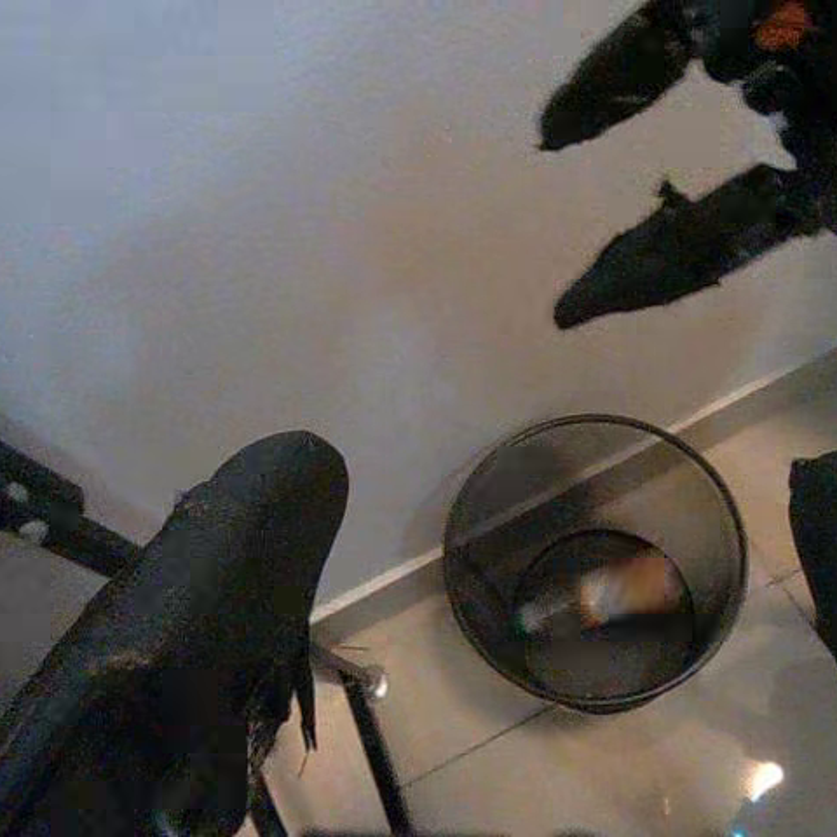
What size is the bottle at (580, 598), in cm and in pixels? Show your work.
Actual size ≈ 19.5 cm
Edge pixels: (517, 613), (678, 576)
Apparent size = √((678 − 517)² + (613 − 576)²) = 165 px
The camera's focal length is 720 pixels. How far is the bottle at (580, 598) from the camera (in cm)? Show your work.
Depth = focal length × actual size / apparent size = 720 × 19.5 / 165 = 85.1 cm
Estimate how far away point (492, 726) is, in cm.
83.1
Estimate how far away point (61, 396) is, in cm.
41.8
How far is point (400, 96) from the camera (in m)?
0.374
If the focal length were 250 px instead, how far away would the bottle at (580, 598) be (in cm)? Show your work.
Depth = focal length × actual size / apparent size = 250 × 19.5 / 165 = 29.5 cm
